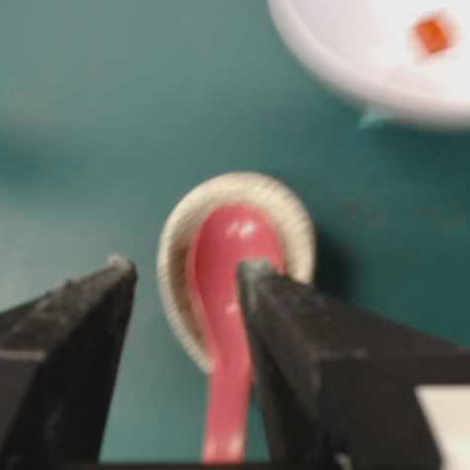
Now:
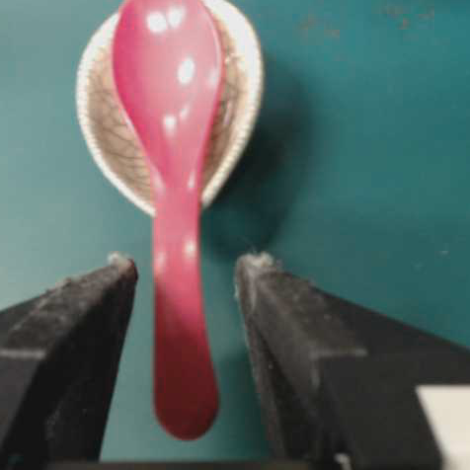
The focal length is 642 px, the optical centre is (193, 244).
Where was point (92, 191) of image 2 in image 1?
[160, 325]
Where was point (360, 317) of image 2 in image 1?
on the gripper
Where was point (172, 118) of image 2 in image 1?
[236, 306]
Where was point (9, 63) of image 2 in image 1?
[102, 186]
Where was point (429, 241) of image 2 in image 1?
hidden
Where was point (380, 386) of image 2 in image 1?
on the gripper
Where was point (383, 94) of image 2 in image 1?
[413, 287]
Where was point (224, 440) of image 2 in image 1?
out of view
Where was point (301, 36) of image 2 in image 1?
[353, 215]
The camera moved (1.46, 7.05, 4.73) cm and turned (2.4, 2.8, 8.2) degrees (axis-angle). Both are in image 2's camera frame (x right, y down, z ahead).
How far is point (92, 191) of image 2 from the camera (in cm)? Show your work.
In image 1: (160, 325)
Lens distortion: small
Corrected for the turn = (160, 325) rotated by (-2.4, -2.8, -8.2) degrees = (142, 359)
Shift in y = 359 - 191 = 168 px
Pixels from centre = 359 - 244 = 115 px
Depth = (focal length × move down - pixels from centre × move ahead) / shift = (642 × 7.05 - 115 × 4.73) / 168 = (4526.1 - 543.95) / 168 = 3982.15 / 168 = 23.7 cm
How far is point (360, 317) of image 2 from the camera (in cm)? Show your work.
In image 1: it moves with the camera, so can't triangulate
Depth by eye ≈ 10.6 cm
